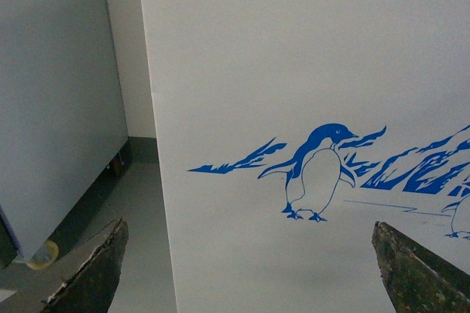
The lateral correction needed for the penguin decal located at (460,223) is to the right.
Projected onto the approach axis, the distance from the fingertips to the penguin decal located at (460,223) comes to 18.4 cm.
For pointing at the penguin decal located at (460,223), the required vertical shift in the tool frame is down.
